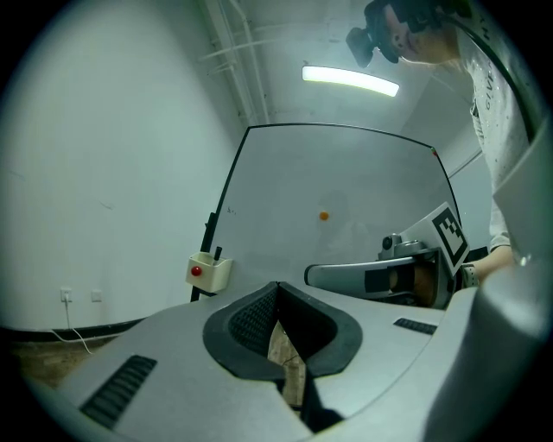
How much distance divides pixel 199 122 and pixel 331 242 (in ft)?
6.678

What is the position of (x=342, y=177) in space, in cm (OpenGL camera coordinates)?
(29.1, 19.0, -52.0)

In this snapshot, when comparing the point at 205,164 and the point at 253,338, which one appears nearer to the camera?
the point at 253,338

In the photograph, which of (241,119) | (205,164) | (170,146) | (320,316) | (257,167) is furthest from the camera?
(241,119)

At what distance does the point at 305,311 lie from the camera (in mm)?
74

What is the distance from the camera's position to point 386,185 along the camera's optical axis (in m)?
0.476

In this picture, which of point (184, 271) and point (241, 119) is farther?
point (241, 119)

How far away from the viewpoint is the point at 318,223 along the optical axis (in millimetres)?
478

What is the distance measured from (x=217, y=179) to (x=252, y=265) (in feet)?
6.448

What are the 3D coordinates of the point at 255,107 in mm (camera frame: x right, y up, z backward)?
(-392, 2157, -2008)

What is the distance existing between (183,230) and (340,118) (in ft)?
10.954

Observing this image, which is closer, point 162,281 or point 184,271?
point 162,281

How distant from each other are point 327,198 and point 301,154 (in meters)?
0.270

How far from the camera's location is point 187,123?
3.832ft

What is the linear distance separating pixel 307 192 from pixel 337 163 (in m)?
0.219

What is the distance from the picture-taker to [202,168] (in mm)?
1635

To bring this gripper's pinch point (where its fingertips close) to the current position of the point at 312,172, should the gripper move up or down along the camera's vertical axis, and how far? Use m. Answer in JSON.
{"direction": "up", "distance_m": 0.270}

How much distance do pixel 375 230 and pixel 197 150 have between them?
2003 millimetres

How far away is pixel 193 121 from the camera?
1.244 metres

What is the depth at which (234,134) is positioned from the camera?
2.211 m

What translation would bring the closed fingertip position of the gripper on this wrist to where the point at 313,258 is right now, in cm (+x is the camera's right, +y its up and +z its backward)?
(12.3, -8.1, -33.1)

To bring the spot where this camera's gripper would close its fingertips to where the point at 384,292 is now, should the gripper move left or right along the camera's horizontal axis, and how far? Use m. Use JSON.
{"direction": "right", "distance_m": 0.088}

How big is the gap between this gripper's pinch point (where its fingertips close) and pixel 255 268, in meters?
0.385

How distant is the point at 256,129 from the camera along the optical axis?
28.08 inches

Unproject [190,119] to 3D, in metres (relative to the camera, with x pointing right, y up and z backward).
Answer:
(-1.041, 1.236, -1.183)

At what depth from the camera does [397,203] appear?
0.444 m

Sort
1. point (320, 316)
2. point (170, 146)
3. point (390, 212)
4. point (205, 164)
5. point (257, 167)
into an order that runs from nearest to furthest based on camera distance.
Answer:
point (320, 316) < point (390, 212) < point (257, 167) < point (170, 146) < point (205, 164)
